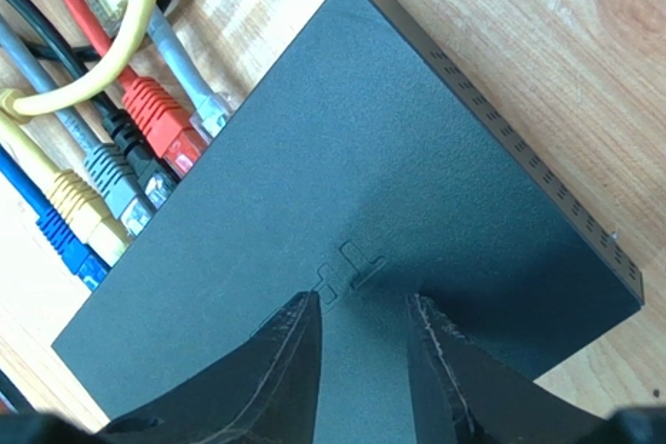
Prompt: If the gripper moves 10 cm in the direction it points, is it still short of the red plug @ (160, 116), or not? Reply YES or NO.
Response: NO

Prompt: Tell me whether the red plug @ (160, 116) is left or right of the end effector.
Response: left

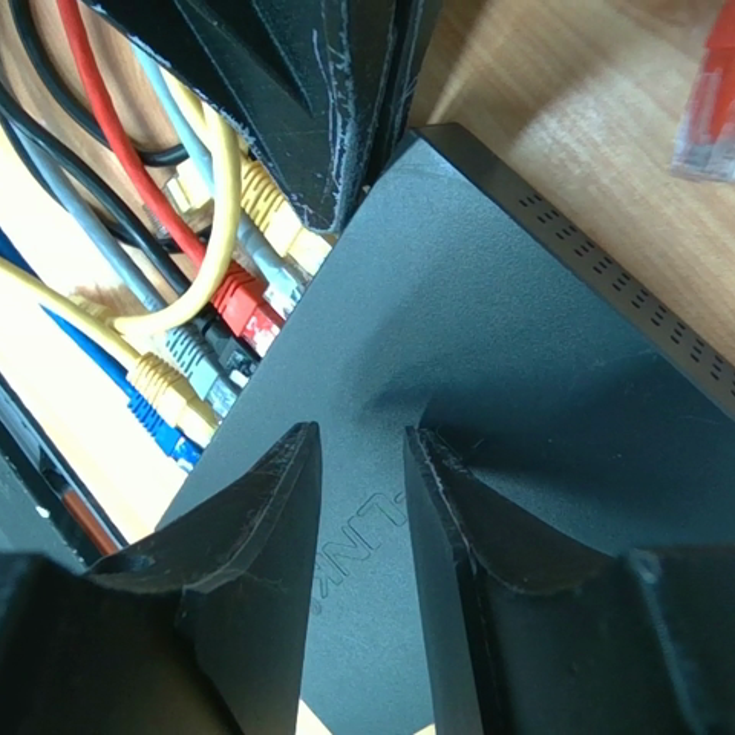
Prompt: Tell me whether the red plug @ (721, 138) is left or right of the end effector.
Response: right

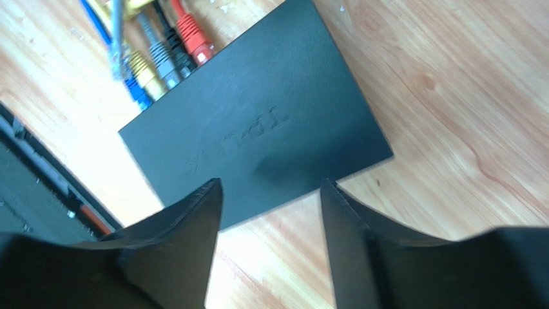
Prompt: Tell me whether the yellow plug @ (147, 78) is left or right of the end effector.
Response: left

